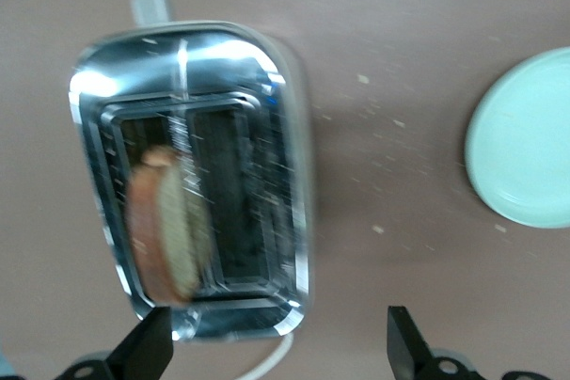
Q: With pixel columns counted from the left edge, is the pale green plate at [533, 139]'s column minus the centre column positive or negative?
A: Positive.
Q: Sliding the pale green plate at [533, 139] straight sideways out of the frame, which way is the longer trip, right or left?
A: Left.
